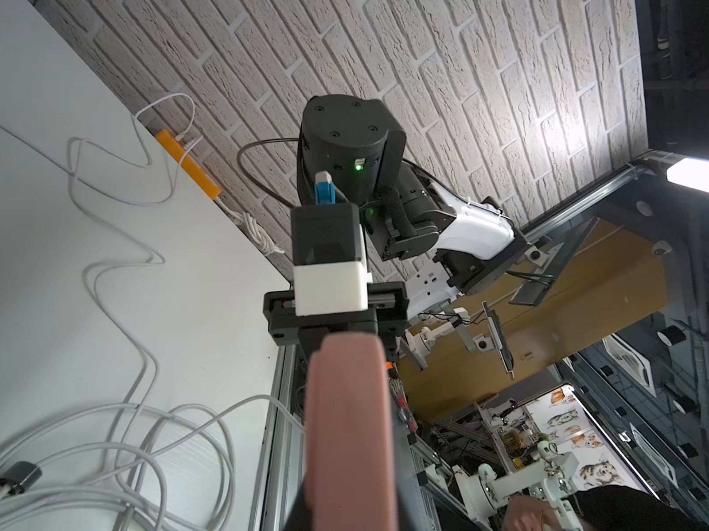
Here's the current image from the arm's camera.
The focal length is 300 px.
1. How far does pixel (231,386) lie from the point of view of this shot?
41.1cm
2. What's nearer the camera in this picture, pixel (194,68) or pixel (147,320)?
pixel (147,320)
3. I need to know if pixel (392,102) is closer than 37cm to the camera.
no
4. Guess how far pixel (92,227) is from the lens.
36.3cm
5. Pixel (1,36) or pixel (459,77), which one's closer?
pixel (1,36)
